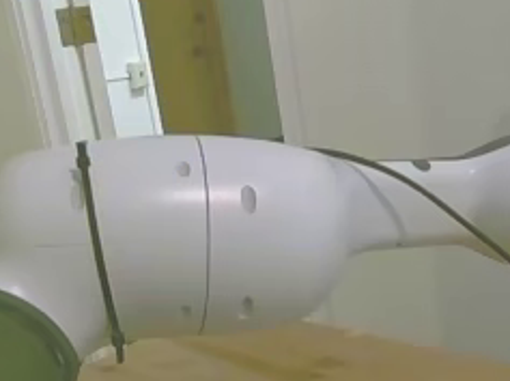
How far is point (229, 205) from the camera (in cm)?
40.8
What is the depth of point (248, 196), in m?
0.413
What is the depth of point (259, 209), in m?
0.413
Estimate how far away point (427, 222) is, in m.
0.581
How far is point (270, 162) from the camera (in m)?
0.429
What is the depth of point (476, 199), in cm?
58.7
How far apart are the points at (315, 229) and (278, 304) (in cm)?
4.3
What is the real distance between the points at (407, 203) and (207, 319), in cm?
19.5
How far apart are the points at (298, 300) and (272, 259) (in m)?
0.032
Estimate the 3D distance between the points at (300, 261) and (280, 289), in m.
0.017
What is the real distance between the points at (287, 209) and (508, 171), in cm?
20.5
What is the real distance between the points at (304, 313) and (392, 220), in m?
0.135
